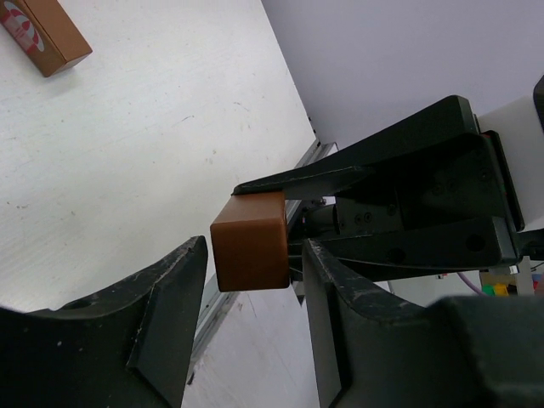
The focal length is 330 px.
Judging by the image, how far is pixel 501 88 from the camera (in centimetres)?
60.9

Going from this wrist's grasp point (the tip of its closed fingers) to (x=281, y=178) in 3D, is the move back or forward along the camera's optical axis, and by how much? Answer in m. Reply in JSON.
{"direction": "forward", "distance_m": 0.032}

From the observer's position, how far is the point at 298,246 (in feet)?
0.553

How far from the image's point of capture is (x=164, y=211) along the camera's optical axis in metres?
0.324

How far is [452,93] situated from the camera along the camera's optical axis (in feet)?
2.100

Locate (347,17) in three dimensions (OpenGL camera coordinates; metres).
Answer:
(0.156, 0.363, -0.633)

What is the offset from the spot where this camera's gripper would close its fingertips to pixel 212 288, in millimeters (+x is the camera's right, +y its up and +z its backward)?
(-53, -73, -219)

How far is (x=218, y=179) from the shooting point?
40.2 cm

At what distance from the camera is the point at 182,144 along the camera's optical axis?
1.188ft

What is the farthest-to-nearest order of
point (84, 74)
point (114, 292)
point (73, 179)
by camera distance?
point (84, 74) → point (73, 179) → point (114, 292)

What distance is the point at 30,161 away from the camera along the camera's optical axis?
23.0cm

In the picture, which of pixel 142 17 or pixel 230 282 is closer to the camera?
pixel 230 282

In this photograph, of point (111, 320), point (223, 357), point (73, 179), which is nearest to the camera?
point (111, 320)

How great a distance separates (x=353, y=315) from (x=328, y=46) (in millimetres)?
706

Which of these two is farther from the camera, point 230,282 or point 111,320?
point 230,282

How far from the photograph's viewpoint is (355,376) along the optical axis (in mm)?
65

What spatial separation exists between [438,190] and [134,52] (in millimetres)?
307

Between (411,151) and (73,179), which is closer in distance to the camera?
(411,151)

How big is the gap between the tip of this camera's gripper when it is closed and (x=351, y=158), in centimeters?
7.0

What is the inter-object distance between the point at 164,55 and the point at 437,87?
1.742 feet

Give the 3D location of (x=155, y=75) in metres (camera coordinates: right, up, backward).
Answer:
(-0.115, 0.139, -0.348)

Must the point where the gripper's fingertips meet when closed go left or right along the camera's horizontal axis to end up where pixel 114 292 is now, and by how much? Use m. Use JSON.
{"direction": "left", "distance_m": 0.033}

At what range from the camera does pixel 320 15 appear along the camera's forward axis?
646mm

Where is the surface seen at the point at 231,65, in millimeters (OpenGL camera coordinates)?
(-49, 205, -478)

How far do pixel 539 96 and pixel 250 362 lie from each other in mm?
359

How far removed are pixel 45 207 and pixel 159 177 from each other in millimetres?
111

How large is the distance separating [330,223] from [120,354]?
1.518 ft
